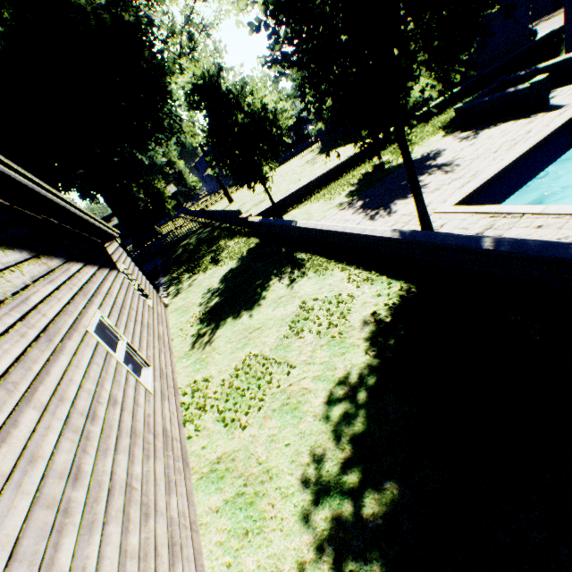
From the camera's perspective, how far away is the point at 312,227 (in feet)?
31.1

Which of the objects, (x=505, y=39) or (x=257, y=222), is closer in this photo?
(x=257, y=222)

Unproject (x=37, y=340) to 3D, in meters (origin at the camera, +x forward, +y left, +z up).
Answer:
(3.21, 2.80, -0.62)

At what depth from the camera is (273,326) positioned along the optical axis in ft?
23.1

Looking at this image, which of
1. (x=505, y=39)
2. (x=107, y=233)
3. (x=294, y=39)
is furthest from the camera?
(x=505, y=39)

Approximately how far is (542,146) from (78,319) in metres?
13.1

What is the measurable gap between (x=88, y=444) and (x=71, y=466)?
0.39 m

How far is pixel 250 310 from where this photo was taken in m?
8.34

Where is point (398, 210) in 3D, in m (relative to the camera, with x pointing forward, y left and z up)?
(9.38, -3.68, 2.48)

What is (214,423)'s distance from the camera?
17.2 ft

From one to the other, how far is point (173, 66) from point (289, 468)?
33367mm

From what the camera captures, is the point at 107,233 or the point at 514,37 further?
the point at 514,37

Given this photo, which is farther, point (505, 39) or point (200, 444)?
point (505, 39)

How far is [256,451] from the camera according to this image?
433 centimetres

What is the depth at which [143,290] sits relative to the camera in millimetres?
10180

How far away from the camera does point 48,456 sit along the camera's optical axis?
2410 mm

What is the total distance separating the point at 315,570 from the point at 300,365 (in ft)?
9.55

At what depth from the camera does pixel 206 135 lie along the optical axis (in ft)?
38.8

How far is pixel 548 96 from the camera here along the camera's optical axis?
1096 centimetres

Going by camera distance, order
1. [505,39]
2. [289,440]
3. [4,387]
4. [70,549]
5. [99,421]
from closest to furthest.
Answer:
1. [70,549]
2. [4,387]
3. [99,421]
4. [289,440]
5. [505,39]

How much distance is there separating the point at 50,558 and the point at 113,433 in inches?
61.3

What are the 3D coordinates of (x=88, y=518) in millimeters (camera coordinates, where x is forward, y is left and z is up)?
(2377, 1638, -1935)

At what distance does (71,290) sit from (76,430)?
110 inches
